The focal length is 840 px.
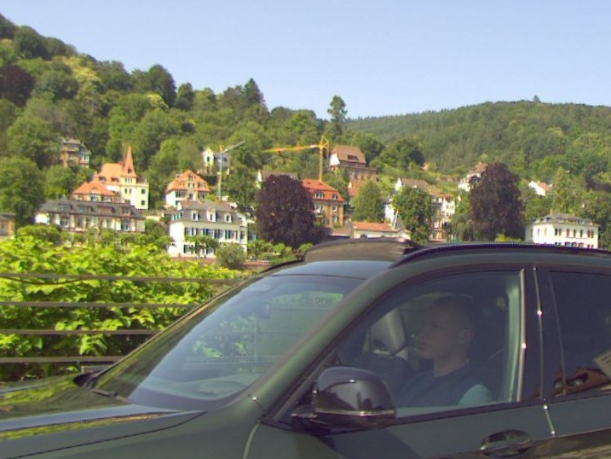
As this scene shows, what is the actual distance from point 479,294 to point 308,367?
3.37 feet

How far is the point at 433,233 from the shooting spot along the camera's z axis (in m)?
3.20

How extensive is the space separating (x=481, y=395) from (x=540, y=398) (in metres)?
0.27

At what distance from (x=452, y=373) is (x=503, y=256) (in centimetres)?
51

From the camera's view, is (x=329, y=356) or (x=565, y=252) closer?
(x=329, y=356)

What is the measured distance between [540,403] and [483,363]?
48 centimetres

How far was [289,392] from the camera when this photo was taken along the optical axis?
2.38 metres

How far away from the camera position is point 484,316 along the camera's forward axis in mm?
3239

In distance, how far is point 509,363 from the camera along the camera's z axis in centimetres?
331

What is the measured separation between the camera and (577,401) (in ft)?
9.34

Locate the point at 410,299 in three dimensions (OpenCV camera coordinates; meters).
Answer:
(0.36, 0.23, 2.84)

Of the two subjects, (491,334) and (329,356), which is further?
(491,334)

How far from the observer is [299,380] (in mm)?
2563

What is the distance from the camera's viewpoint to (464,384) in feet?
10.3

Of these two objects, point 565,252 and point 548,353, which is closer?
point 548,353

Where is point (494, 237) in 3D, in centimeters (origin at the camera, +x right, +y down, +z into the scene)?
(79, 3, 345)

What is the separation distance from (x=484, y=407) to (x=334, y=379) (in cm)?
58

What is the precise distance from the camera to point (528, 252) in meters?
3.08

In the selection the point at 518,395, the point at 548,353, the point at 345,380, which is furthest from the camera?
the point at 518,395

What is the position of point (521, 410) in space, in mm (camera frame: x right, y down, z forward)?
(746, 597, 2800)

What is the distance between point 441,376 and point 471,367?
0.17m

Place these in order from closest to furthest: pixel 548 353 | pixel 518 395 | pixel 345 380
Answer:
pixel 345 380 → pixel 548 353 → pixel 518 395

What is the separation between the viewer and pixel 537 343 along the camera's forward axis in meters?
3.11
